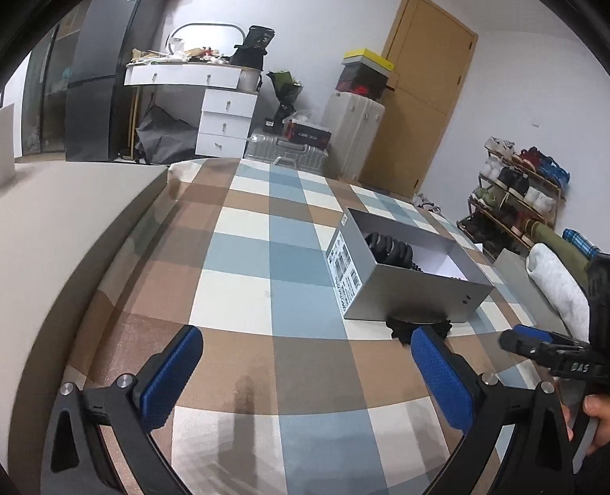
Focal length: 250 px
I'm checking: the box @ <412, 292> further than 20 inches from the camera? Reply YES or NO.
NO
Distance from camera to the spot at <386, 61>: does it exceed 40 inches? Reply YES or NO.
YES
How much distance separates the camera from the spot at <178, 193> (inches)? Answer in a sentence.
I'd say 12.1 inches.
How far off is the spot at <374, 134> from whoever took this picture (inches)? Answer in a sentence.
The camera is 59.9 inches from the spot at <374, 134>.
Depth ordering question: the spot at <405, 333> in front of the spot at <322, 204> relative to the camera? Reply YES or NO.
YES
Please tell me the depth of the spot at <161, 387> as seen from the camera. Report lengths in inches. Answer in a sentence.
The camera is 2.4 inches from the spot at <161, 387>.
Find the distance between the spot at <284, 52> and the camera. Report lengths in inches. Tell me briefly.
Close to 57.2 inches.
